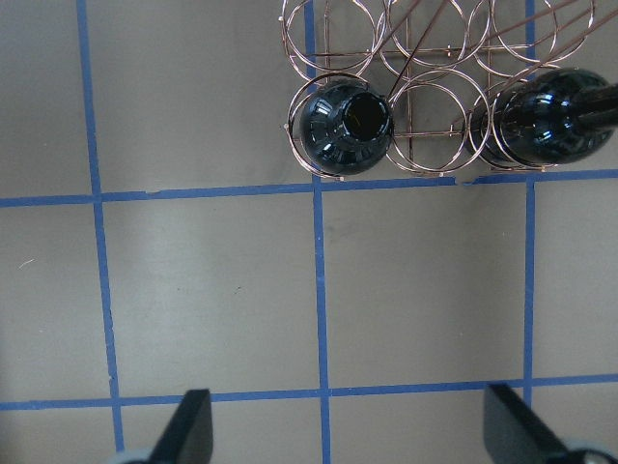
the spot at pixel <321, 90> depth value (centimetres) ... 32.3
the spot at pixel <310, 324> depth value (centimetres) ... 51.3
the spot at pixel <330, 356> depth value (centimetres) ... 51.7
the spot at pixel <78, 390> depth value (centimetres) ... 52.0
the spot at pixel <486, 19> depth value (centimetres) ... 47.6
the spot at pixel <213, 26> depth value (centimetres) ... 47.5
